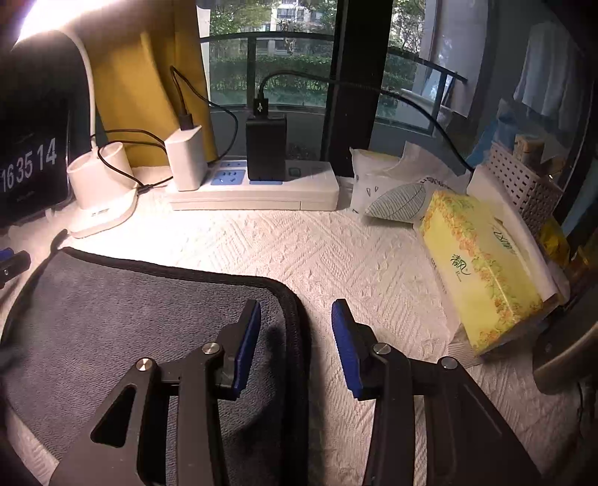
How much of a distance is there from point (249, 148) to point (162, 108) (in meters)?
0.13

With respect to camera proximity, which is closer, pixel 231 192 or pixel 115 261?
pixel 115 261

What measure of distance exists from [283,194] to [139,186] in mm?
200

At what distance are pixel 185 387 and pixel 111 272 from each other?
6.41 inches

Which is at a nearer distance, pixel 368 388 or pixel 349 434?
pixel 368 388

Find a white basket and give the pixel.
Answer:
[523, 187]

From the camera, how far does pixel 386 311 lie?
0.530 ft

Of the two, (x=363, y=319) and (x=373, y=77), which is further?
(x=373, y=77)

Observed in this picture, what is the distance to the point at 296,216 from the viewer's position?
0.23 meters

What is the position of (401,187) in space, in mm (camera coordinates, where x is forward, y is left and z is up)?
(213, -108, 57)

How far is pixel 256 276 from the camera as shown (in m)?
0.17

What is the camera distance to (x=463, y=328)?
0.412 ft

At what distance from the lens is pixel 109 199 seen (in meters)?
0.22

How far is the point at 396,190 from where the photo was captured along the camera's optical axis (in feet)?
0.70

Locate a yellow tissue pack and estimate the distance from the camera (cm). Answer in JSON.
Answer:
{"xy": [478, 269], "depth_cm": 11.0}

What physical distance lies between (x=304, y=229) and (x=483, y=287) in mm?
163

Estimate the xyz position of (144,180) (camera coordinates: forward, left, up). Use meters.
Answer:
(0.257, 0.207, 0.087)

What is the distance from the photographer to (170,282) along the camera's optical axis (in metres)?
0.15

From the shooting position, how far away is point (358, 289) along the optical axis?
0.576 feet
